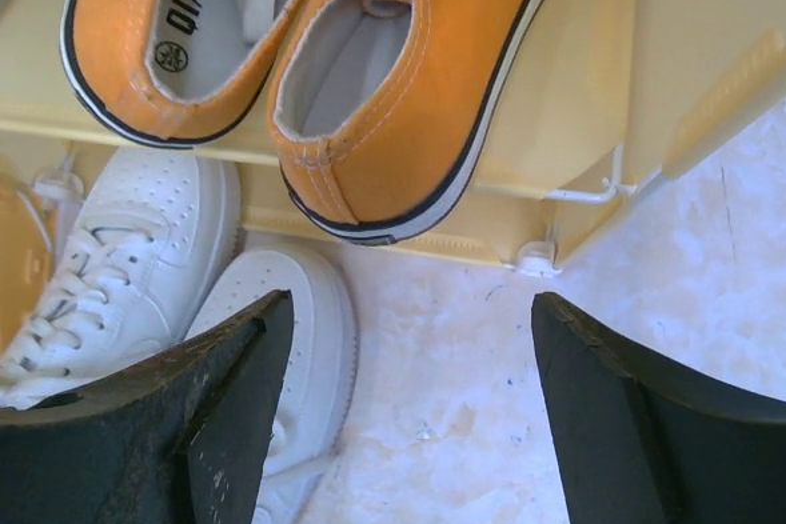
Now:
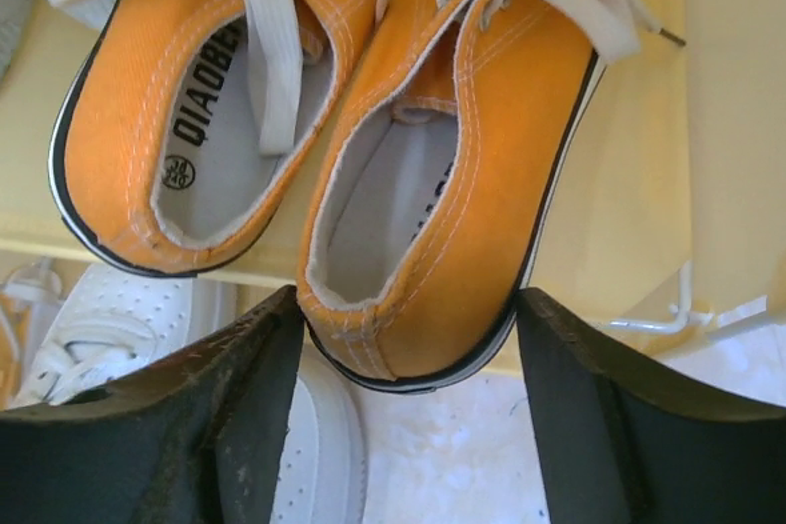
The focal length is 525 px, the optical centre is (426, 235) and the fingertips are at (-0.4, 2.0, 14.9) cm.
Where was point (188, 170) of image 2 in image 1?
[181, 55]
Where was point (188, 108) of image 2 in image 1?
[179, 0]
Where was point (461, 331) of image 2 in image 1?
[413, 179]
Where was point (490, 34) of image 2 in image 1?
out of view
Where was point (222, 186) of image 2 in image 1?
[211, 68]
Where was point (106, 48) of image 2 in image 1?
out of view
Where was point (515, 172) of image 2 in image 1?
[462, 51]
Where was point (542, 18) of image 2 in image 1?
out of view
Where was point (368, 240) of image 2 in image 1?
[339, 116]
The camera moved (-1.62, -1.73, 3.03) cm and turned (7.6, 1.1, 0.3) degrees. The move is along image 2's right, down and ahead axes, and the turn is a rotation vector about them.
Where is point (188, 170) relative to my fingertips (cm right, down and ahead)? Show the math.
Same point in image 1: (181, 55)
Lens distortion: small
Without the rotation = (181, 55) rotated by (-7.6, -1.1, -0.3) degrees = (177, 130)
Shift in y = 130 - 170 = -40 px
Pixels from centre = 130 - 235 = -105 px
Depth = (focal length · move down - pixels from centre · move ahead) / shift = (525 · (-1.73) - (-105) · 3.03) / (-40) = (-908.25 - (-318.15)) / (-40) = -590.1 / (-40) = 14.8 cm
Right of the camera = (x - centre x) · depth / focal length = (188 - 426) · 14.8 / 525 = -6.7 cm
Down from the camera = (y - centre y) · depth / focal length = (170 - 235) · 14.8 / 525 = -1.8 cm
From the fingertips = (right, down, depth) - fingertips = (-6.7, -1.8, 14.8) - (-0.4, 2.0, 14.9) = (-6.3, -3.8, -0.1) cm
Between the fingers? no
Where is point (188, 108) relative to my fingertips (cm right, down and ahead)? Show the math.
Same point in image 1: (179, 0)
Lens distortion: small
Without the rotation = (179, 0) rotated by (-7.6, -1.1, -0.3) degrees = (178, 79)
Shift in y = 79 - 108 = -29 px
Pixels from centre = 79 - 235 = -156 px
Depth = (focal length · move down - pixels from centre · move ahead) / shift = (525 · (-1.73) - (-156) · 3.03) / (-29) = (-908.25 - (-472.68)) / (-29) = -435.57 / (-29) = 15.0 cm
Right of the camera = (x - centre x) · depth / focal length = (188 - 426) · 15.0 / 525 = -6.8 cm
Down from the camera = (y - centre y) · depth / focal length = (108 - 235) · 15.0 / 525 = -3.6 cm
From the fingertips = (right, down, depth) - fingertips = (-6.8, -3.6, 15.0) - (-0.4, 2.0, 14.9) = (-6.4, -5.6, 0.1) cm
Between the fingers? no
